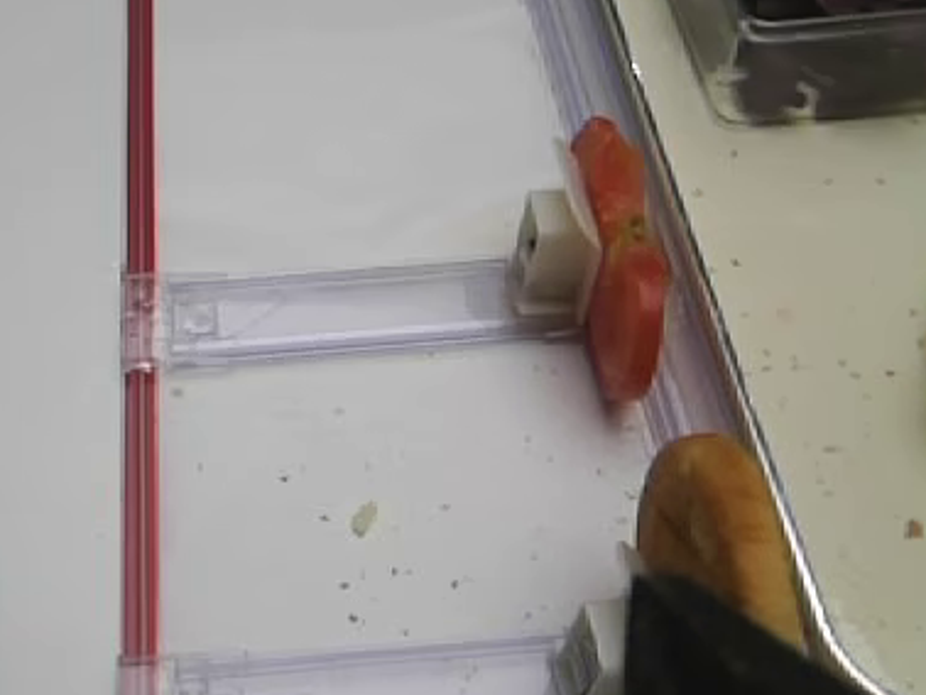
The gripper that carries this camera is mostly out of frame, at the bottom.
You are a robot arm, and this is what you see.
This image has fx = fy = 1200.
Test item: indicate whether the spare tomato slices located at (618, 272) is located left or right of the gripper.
right

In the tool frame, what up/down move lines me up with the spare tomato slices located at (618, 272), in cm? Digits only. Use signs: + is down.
2.9

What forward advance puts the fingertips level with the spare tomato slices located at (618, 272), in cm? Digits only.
24.1

